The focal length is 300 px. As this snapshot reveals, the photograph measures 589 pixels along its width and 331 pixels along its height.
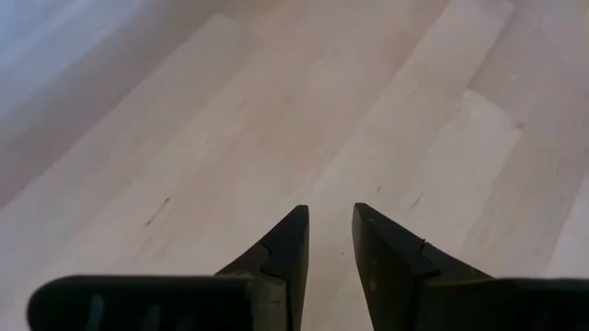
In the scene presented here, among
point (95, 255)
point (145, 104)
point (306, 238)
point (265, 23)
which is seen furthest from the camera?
point (265, 23)

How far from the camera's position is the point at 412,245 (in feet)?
0.236

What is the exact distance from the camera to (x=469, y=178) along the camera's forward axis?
19.8 cm

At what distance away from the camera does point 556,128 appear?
0.215m

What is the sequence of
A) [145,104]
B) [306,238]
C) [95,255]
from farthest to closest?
[145,104] > [95,255] > [306,238]

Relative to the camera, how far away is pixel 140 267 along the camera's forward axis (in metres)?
0.170

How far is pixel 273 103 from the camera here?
211 mm

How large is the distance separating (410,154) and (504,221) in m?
0.072

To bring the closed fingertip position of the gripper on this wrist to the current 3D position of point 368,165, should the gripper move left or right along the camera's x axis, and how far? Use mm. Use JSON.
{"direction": "right", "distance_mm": 37}

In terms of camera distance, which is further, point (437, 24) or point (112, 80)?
point (437, 24)

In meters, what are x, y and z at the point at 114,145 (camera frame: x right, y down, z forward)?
(-0.120, -0.015, 0.194)

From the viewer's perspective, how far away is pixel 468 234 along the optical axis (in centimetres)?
18.6

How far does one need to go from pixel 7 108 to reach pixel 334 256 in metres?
0.238

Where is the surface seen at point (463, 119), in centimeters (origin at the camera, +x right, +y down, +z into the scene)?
(12.0, -3.5, 21.4)

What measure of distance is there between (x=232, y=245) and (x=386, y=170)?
10.9 centimetres

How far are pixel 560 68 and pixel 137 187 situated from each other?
1.072ft

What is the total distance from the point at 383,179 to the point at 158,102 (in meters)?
0.163

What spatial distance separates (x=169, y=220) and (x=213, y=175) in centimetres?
3.8

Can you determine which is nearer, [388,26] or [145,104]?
[145,104]

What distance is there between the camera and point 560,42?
243 millimetres

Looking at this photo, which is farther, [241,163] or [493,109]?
[493,109]

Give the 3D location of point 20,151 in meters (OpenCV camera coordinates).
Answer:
(-0.178, -0.011, 0.190)

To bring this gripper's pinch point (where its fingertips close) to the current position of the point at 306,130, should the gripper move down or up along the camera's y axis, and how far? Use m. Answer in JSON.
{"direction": "up", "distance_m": 0.045}

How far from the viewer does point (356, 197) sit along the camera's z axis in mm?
191

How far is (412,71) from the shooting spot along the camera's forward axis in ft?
0.744

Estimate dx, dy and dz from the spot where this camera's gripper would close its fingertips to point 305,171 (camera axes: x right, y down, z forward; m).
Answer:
(-0.005, -0.017, 0.085)

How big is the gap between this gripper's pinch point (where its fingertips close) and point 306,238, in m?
0.021
